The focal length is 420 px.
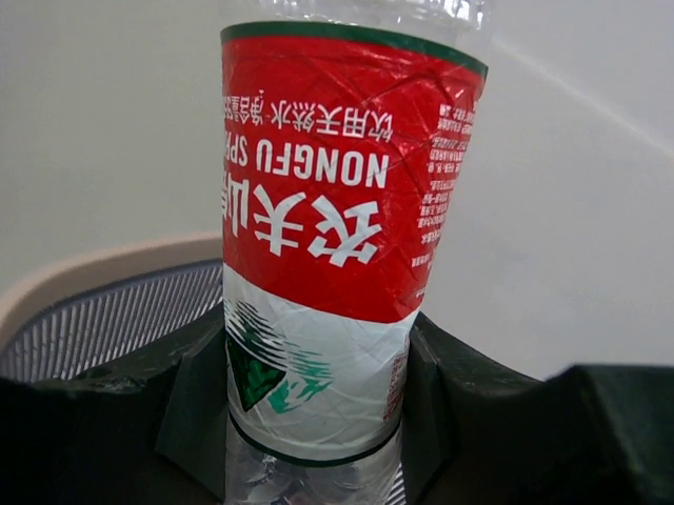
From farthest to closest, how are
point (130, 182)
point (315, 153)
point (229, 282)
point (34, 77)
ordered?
point (130, 182)
point (34, 77)
point (229, 282)
point (315, 153)

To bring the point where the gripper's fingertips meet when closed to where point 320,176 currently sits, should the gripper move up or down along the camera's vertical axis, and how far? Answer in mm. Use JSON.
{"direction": "up", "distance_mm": 32}

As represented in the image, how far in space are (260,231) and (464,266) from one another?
55.8 centimetres

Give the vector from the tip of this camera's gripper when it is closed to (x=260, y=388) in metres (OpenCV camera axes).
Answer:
(-0.013, 0.016, -0.048)

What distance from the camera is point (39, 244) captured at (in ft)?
1.274

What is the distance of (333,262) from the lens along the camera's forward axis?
0.289 feet

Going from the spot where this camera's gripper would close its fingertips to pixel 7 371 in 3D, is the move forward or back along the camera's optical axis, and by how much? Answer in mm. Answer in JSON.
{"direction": "forward", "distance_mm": 52}

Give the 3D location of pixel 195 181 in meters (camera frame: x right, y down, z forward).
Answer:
(-0.174, -0.092, 0.506)

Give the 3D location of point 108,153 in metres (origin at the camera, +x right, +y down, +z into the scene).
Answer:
(-0.211, -0.096, 0.380)

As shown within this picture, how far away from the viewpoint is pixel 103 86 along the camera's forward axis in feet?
1.087

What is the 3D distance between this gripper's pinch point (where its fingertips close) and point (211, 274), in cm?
20.5

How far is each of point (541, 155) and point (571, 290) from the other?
18.4 cm

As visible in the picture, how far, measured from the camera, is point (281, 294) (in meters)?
0.092

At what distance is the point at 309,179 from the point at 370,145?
14mm

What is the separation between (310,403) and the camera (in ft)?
0.332

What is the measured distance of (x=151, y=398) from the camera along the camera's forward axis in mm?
69

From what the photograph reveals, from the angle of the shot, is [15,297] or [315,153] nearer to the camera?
[315,153]

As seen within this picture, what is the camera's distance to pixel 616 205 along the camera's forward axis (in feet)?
1.648

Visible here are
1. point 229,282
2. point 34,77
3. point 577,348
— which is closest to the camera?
point 229,282

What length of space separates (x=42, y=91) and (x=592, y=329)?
2.116 feet

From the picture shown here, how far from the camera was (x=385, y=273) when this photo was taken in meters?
0.091

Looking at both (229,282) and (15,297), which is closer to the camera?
(229,282)

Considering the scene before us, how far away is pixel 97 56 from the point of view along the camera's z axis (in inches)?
12.23

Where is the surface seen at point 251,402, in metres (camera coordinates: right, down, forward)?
(-0.022, 0.037, 0.104)

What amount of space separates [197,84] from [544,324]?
52.9 cm

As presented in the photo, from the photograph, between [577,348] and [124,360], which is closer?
[124,360]

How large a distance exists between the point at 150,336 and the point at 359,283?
0.281m
